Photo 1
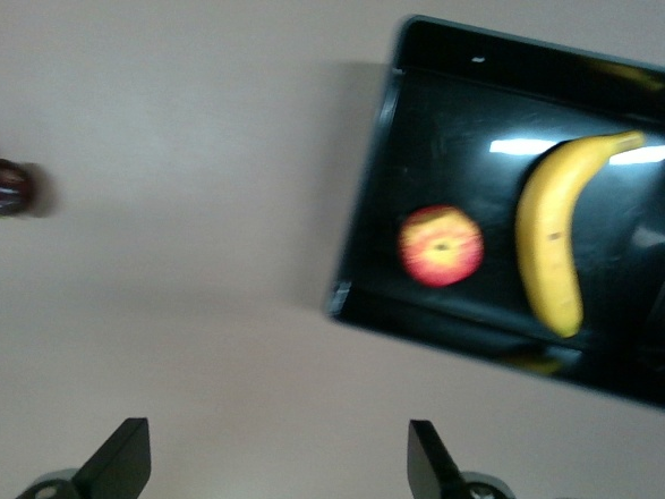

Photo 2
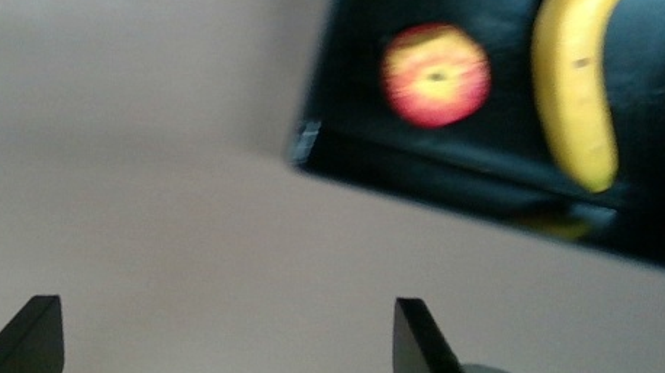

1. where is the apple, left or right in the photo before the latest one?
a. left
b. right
b. right
